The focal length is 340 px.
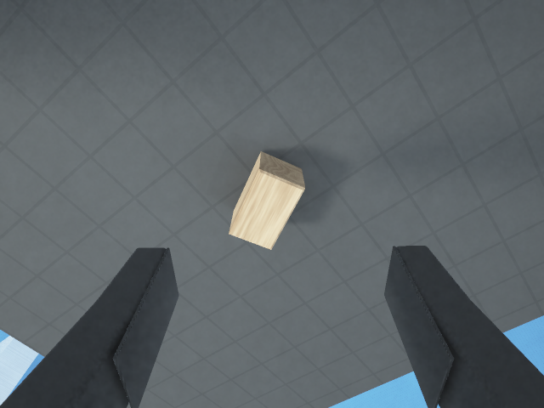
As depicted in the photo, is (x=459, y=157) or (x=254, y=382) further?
(x=254, y=382)

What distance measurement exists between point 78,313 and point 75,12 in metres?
0.18

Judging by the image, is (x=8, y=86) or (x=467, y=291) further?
(x=467, y=291)

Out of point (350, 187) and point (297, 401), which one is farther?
point (297, 401)

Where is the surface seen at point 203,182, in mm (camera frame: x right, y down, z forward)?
(-37, -12, 182)

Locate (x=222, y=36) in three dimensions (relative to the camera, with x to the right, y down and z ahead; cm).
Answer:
(-2.2, -7.4, 14.9)

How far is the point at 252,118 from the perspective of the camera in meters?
0.17

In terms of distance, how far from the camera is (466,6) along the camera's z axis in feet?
0.47

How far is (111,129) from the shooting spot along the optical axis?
169mm

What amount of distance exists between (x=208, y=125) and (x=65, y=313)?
169 mm

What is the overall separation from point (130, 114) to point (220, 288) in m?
0.12

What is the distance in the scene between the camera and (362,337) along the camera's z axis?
0.783ft

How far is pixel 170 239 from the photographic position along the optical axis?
0.656 feet

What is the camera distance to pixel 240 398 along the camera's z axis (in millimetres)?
272

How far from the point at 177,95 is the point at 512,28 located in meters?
0.15

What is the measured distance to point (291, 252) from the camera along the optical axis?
0.20 meters

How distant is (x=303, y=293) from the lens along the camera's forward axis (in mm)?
220
